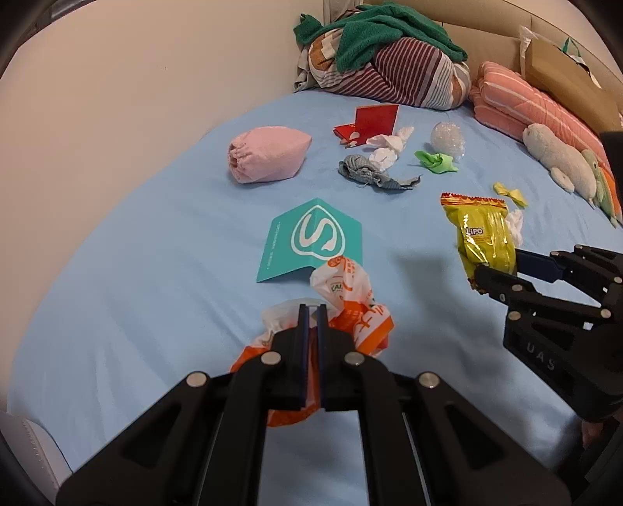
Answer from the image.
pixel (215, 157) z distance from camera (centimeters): 42
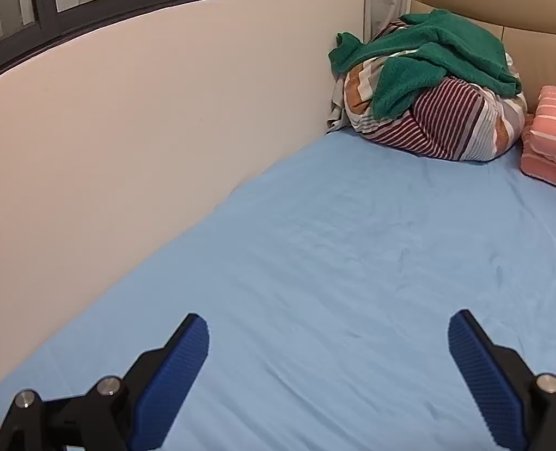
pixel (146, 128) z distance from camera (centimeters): 63
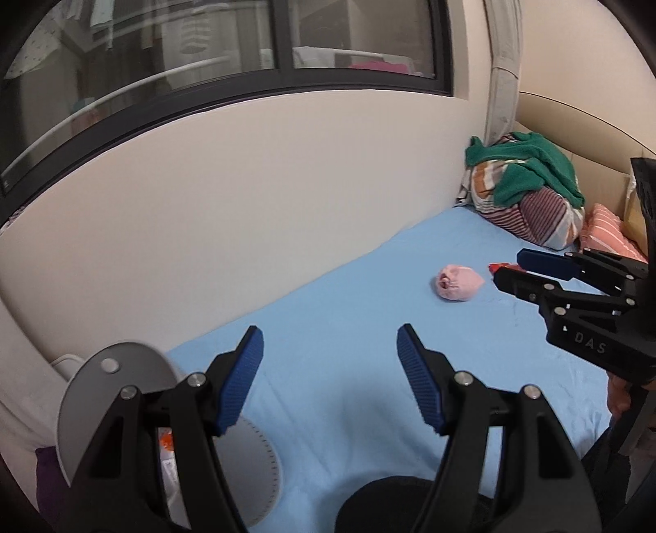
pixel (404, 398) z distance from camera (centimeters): 41
